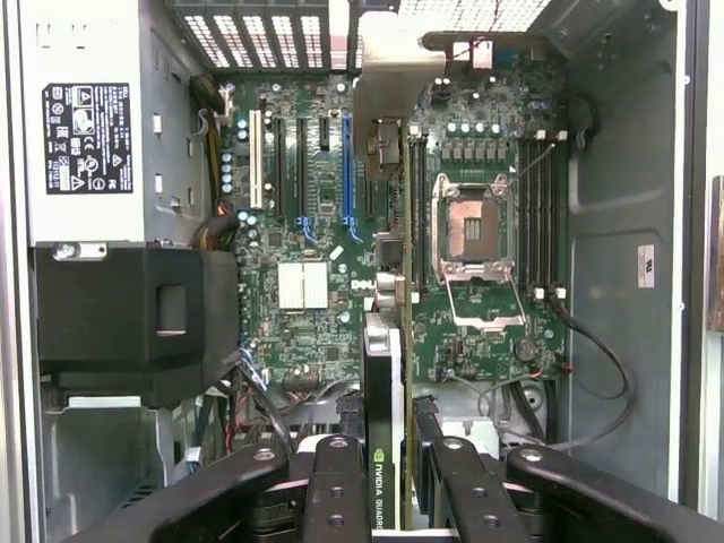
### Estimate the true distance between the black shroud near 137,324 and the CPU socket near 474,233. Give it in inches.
roughly 11.4 inches

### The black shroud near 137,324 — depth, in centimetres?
The camera is 26.1 centimetres from the black shroud near 137,324.

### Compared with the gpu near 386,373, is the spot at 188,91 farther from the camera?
Yes

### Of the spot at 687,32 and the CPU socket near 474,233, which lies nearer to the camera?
The spot at 687,32 is in front.

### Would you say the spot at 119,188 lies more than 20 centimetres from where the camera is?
Yes

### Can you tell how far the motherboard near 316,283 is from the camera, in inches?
Roughly 15.8 inches from the viewpoint.

